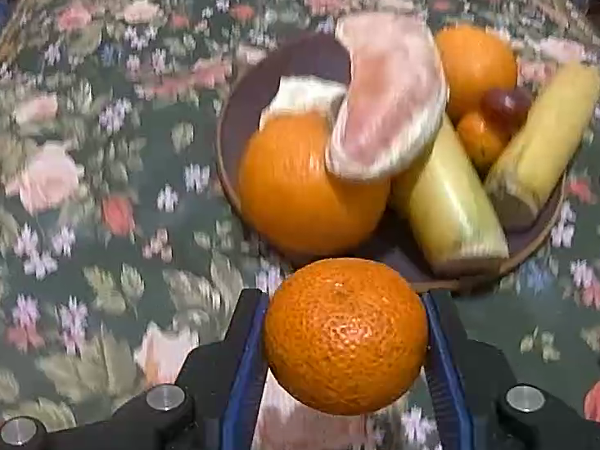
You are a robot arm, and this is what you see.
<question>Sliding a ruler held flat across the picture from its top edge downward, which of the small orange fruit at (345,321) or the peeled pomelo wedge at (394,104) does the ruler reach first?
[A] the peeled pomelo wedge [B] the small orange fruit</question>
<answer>[A]</answer>
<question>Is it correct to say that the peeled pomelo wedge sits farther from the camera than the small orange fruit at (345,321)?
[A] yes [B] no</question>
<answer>[A]</answer>
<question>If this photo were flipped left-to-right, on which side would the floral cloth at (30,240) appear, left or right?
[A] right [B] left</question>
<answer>[A]</answer>
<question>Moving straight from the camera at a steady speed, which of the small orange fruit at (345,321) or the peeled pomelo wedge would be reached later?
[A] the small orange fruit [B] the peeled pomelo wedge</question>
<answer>[B]</answer>
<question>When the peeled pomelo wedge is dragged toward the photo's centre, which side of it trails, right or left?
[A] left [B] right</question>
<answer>[B]</answer>
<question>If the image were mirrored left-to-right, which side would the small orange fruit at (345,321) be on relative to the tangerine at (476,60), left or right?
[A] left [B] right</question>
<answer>[B]</answer>
